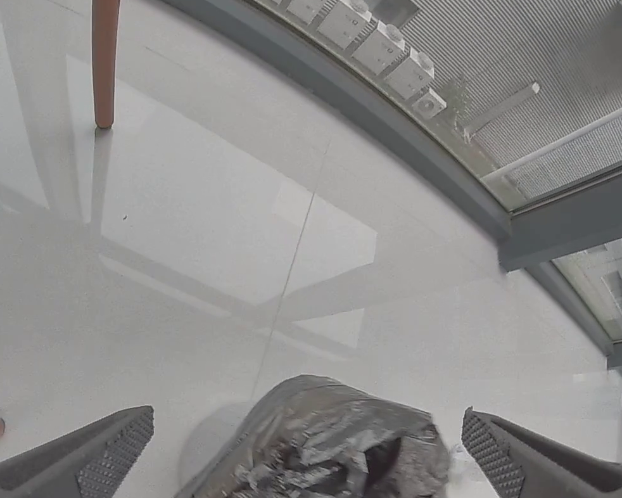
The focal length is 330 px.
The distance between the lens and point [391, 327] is 23.6 in.
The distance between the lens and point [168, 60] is 19.1 in.
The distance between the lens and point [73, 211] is 13.5 in.
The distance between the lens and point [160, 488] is 12.2 in.
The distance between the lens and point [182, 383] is 14.4 in.
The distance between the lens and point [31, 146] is 12.8 in.
